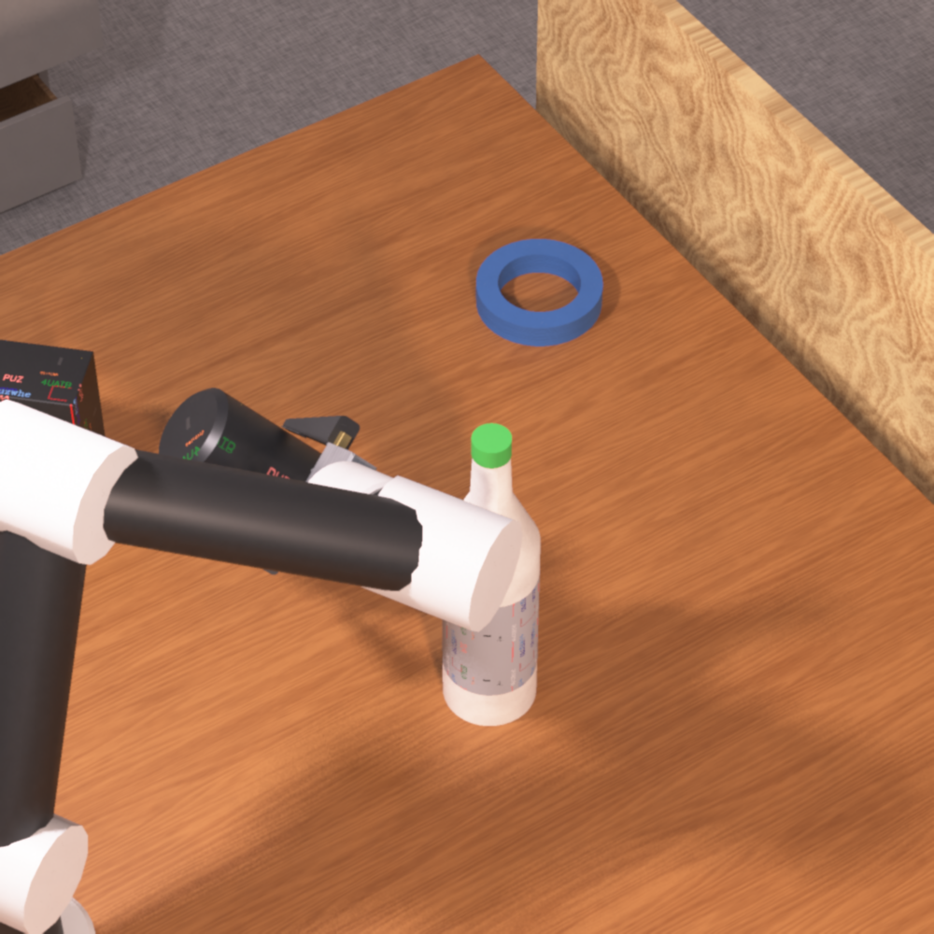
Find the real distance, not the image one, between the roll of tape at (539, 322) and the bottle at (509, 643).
around 0.44 meters
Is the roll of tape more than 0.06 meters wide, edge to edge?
yes
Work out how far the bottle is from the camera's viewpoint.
around 2.25 meters
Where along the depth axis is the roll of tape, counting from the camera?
around 2.60 meters
